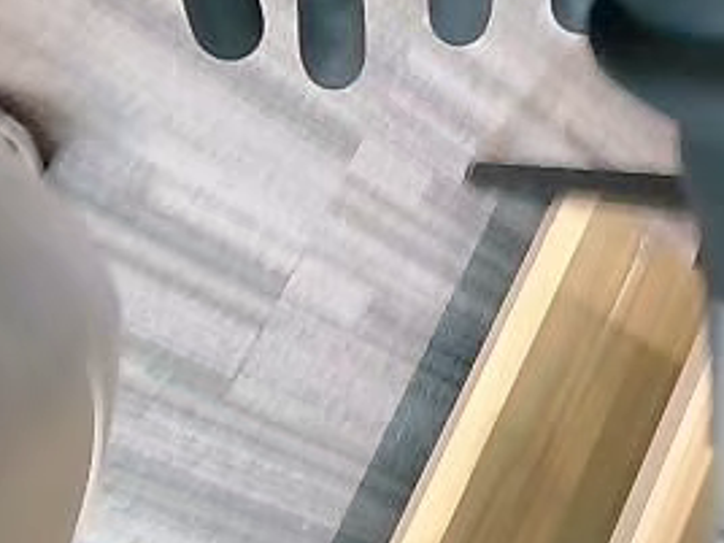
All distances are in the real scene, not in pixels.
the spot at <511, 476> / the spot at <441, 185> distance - 0.232 m.
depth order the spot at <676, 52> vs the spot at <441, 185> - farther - The spot at <441, 185>.
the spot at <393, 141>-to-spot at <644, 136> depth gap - 0.118 m.
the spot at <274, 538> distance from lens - 0.654 m.
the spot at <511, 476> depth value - 0.602 m.
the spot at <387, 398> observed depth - 0.681 m.
